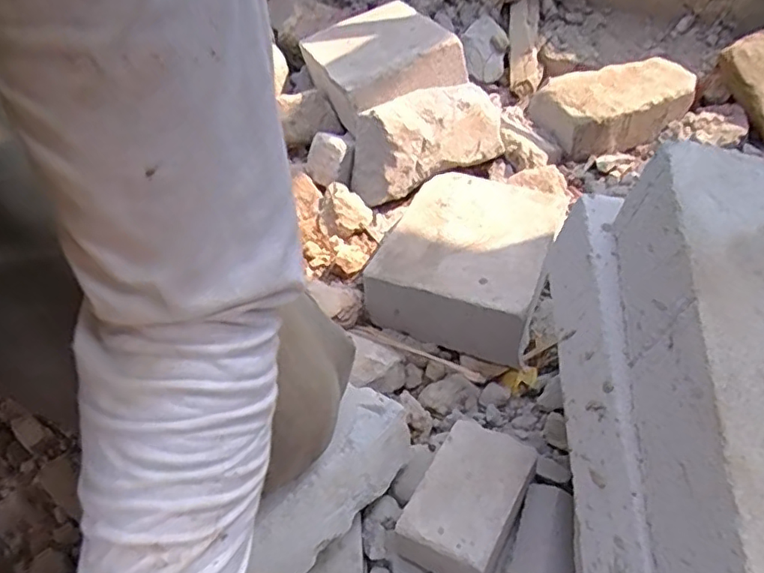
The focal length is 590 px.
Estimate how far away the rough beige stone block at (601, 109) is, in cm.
82.7
